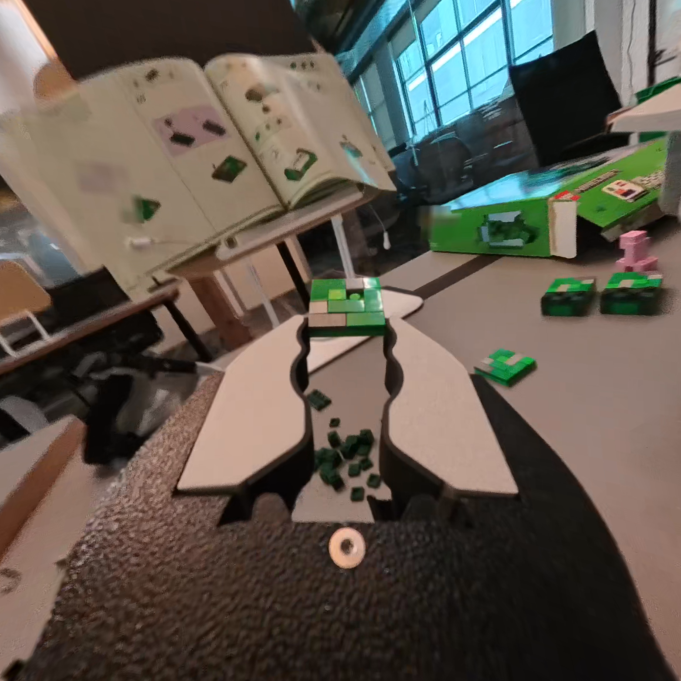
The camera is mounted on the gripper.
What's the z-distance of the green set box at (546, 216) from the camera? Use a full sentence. The distance from the camera to the green set box at (546, 216) comes out to 14.1 inches.
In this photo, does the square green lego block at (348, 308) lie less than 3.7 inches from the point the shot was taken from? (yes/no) No
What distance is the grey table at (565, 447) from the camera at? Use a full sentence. The grey table at (565, 447) is at a depth of 6.7 inches.
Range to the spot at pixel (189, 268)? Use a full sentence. The z-distance from the camera to the spot at pixel (189, 268) is 12.4 inches.
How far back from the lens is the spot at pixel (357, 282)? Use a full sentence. From where the picture was taken, the spot at pixel (357, 282) is about 5.5 inches away.
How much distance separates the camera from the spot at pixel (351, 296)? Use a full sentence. Relative to the camera, the spot at pixel (351, 296) sits at a depth of 5.4 inches.
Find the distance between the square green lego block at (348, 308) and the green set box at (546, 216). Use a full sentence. The 3D distance between the square green lego block at (348, 308) and the green set box at (546, 216) comes to 14.3 inches.
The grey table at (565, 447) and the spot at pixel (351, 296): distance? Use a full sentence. The distance from the grey table at (565, 447) to the spot at pixel (351, 296) is 6.0 inches.
